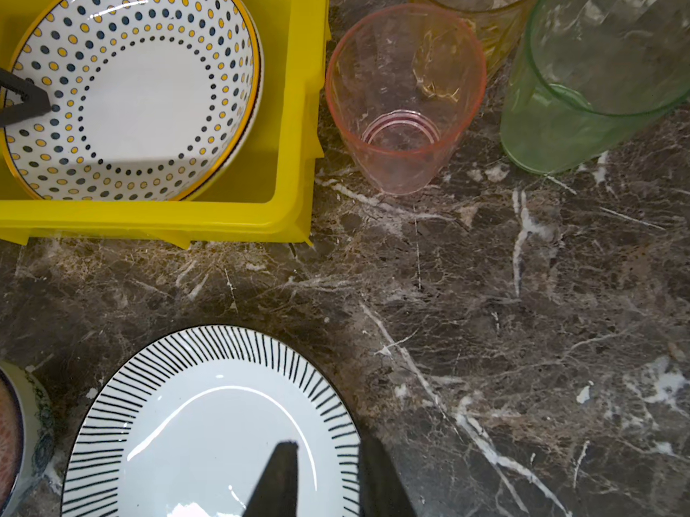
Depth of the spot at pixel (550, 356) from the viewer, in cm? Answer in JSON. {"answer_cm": 24.5}
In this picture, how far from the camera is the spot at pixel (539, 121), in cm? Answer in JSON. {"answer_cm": 20.5}
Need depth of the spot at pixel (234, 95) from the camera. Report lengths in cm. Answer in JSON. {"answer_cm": 28.1}
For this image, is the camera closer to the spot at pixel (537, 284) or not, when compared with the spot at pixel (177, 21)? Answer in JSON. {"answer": true}
